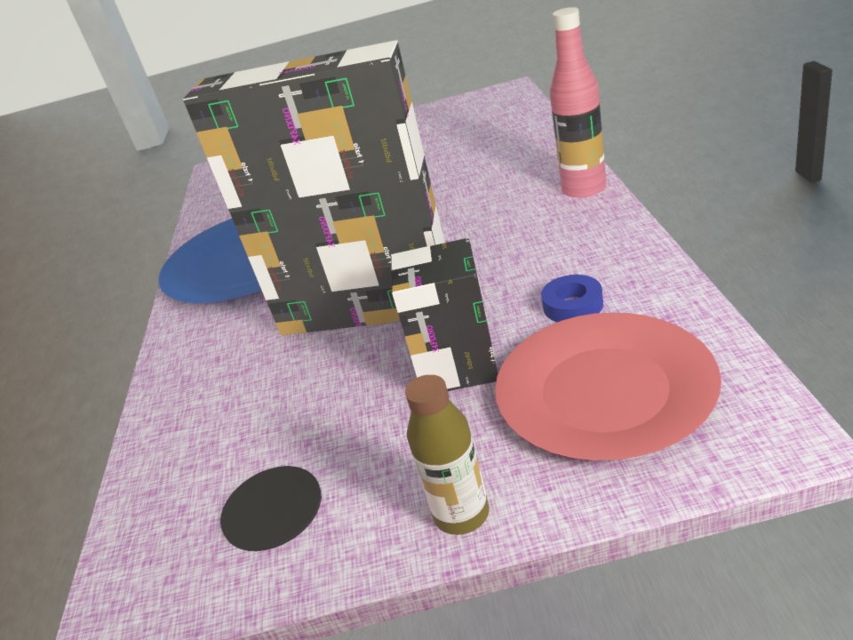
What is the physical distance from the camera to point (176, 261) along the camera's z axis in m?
1.072

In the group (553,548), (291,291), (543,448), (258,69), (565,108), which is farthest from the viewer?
(565,108)

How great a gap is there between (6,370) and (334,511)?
6.425ft

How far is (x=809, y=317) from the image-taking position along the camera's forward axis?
65.00 inches

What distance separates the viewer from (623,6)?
3797 mm

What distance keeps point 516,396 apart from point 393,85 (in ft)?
1.012

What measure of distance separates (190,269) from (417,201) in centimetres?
44.1

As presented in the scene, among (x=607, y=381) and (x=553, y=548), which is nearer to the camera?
(x=553, y=548)

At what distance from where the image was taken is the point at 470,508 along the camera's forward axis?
0.582 meters

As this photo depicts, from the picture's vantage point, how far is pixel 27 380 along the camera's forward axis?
214.9 centimetres

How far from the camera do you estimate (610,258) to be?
864mm

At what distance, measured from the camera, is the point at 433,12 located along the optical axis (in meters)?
4.546

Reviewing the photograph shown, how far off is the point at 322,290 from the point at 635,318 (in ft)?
1.108

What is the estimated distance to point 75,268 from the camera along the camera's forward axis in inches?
105.96

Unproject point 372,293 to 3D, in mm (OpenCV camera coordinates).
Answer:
(-60, -29, 832)

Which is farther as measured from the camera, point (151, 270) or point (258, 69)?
point (151, 270)

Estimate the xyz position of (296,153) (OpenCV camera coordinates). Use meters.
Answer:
(-0.128, -0.164, 0.739)
